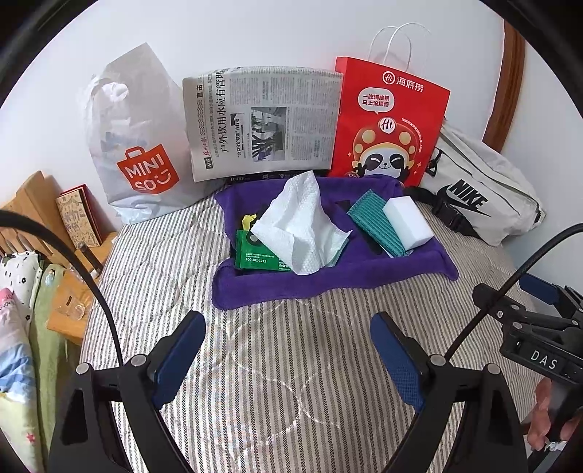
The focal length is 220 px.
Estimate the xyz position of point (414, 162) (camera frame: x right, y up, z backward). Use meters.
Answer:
(0.277, 0.198, -0.404)

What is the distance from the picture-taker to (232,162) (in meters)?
0.356

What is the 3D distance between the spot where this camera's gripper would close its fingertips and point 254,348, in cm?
14.6

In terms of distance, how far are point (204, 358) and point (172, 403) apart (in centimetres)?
7.3

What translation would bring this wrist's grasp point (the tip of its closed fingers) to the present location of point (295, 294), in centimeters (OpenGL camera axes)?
(0.9, -1.9, -15.5)

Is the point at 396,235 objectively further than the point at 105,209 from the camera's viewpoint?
No

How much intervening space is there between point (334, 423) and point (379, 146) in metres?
0.459

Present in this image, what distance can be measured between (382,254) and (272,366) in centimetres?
23.7

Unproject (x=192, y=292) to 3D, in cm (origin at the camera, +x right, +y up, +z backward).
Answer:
(-13.3, -5.6, -29.1)

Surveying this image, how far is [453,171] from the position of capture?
0.372 meters

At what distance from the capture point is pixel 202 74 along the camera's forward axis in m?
0.262

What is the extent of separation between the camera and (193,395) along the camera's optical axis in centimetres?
20.1

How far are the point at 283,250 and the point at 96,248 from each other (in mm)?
703

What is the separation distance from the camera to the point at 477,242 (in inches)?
15.07

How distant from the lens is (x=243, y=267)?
0.928ft

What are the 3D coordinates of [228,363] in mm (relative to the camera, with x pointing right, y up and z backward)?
(-70, -129, -232)

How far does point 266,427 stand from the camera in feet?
0.605

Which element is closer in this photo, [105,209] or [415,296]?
[415,296]

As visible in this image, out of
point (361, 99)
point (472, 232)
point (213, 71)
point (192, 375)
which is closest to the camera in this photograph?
point (192, 375)

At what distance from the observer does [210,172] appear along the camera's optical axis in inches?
12.94

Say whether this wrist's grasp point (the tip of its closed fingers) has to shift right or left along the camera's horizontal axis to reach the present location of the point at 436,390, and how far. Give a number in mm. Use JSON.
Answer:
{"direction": "right", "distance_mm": 50}

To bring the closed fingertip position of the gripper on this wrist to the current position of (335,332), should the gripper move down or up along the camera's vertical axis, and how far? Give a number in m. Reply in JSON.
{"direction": "down", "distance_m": 0.065}

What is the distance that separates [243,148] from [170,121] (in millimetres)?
144

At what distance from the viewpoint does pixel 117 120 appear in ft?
0.626

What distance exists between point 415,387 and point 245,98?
1.342ft

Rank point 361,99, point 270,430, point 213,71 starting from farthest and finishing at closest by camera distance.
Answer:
point 361,99, point 213,71, point 270,430
